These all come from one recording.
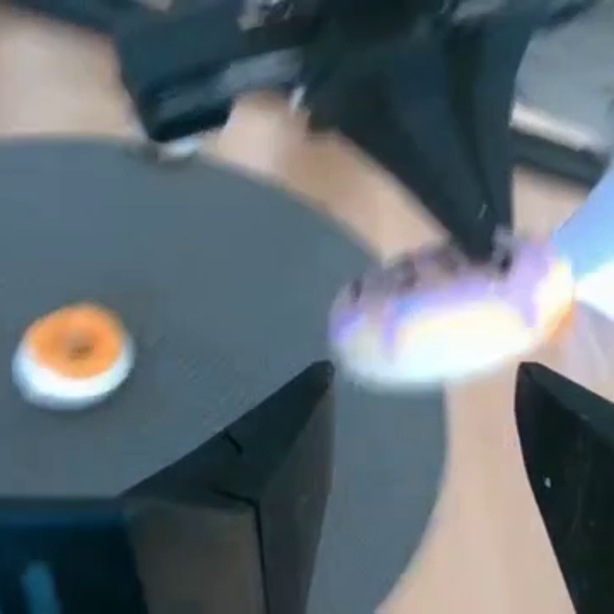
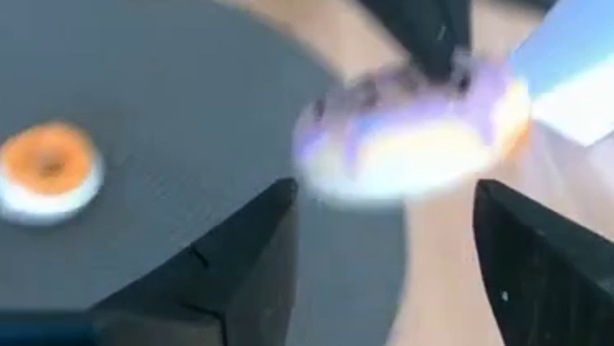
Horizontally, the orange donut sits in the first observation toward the left.
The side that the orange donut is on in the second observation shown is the left.
